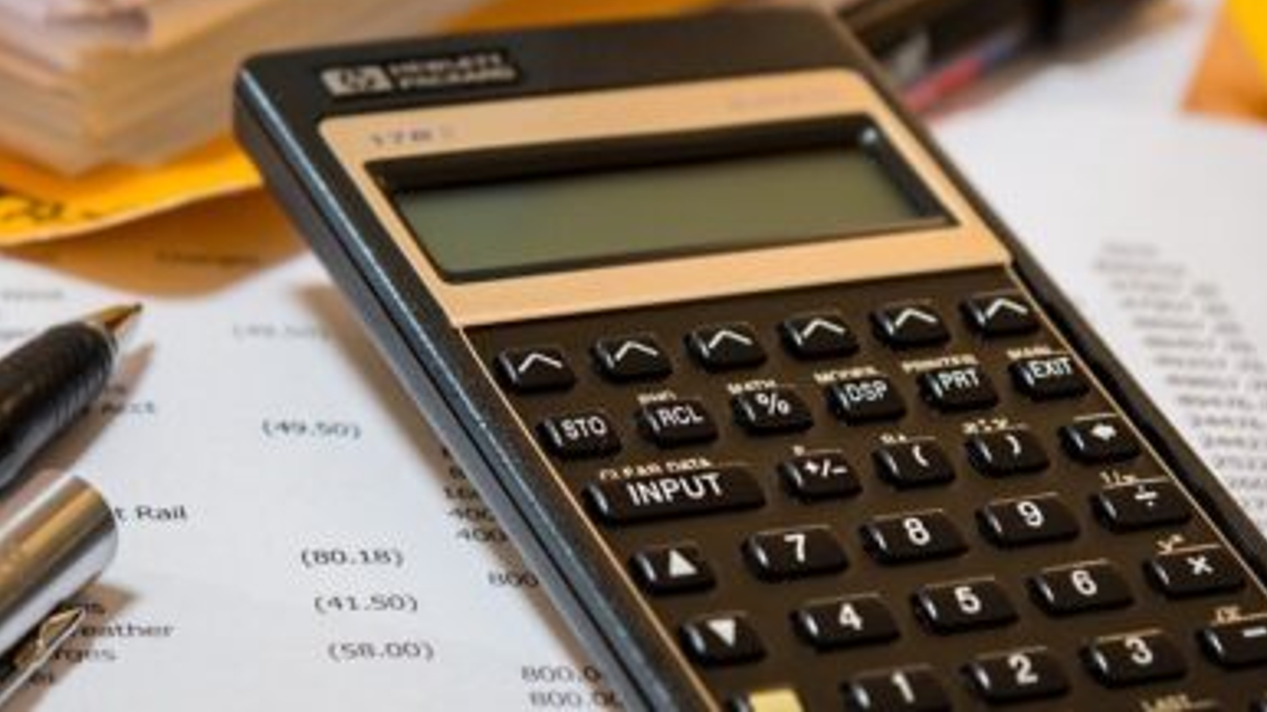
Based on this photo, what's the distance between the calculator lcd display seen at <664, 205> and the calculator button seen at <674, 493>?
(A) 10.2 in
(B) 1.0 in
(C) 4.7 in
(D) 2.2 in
(D) 2.2 in
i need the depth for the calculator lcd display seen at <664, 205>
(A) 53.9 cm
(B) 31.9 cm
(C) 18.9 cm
(A) 53.9 cm
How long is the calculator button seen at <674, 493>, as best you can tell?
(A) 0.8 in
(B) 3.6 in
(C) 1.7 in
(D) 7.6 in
(A) 0.8 in
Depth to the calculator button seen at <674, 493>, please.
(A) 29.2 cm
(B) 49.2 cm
(B) 49.2 cm
